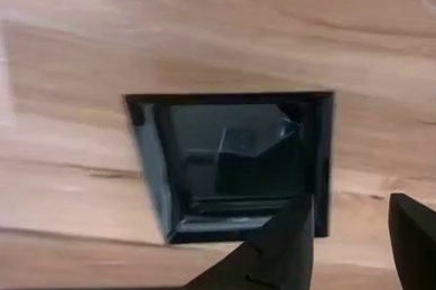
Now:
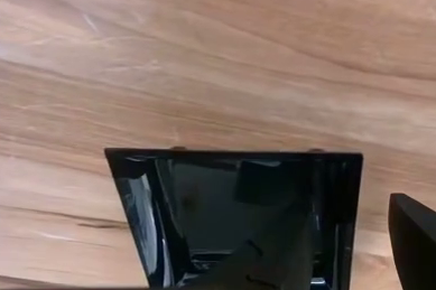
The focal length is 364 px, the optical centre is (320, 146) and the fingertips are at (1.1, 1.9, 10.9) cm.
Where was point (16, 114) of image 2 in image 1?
[37, 74]
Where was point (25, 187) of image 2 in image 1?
[42, 142]
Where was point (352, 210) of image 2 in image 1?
[327, 151]
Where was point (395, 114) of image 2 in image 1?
[358, 63]
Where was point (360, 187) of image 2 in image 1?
[333, 129]
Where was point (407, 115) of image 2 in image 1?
[368, 64]
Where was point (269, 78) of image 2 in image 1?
[253, 35]
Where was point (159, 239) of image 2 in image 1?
[164, 184]
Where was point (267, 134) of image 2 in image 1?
[252, 83]
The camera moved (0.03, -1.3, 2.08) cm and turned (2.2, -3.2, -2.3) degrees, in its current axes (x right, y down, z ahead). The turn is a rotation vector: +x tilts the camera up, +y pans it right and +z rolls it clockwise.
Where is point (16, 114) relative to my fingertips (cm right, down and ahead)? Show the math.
Same point in image 1: (37, 74)
Lens distortion: small
Without the rotation = (37, 74) rotated by (-2.2, 3.2, 2.3) degrees = (73, 81)
Disparity in x = 73 - 16 = 57 px
Pixels from centre = 73 - 320 = -247 px
Depth = (focal length * move right - pixels from centre * move ahead) / disparity = (364 * 0.03 - (-247) * 2.08) / 57 = (10.92 - (-513.76)) / 57 = 524.68 / 57 = 9.2 cm
Right of the camera = (x - centre x) * depth / focal length = (16 - 320) * 9.2 / 364 = -7.7 cm
Down from the camera = (y - centre y) * depth / focal length = (114 - 146) * 9.2 / 364 = -0.8 cm
Offset = (right, down, depth) - fingertips = (-7.7, -0.8, 9.2) - (1.1, 1.9, 10.9) = (-8.8, -2.7, -1.7) cm
Is that point where the fingertips would close? no
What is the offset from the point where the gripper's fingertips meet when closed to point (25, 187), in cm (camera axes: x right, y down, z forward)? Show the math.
Same point in image 1: (42, 142)
Lens distortion: small
Without the rotation = (42, 142) rotated by (-2.2, 3.2, 2.3) degrees = (73, 146)
Disparity in x = 73 - 25 = 48 px
Pixels from centre = 73 - 320 = -247 px
Depth = (focal length * move right - pixels from centre * move ahead) / disparity = (364 * 0.03 - (-247) * 2.08) / 48 = (10.92 - (-513.76)) / 48 = 524.68 / 48 = 10.9 cm
Right of the camera ≈ -9.0 cm
Down from the camera ≈ 1.2 cm
Offset = (right, down, depth) - fingertips = (-9.0, 1.2, 10.9) - (1.1, 1.9, 10.9) = (-10.1, -0.7, 0.0) cm
Is that point where the fingertips would close? no
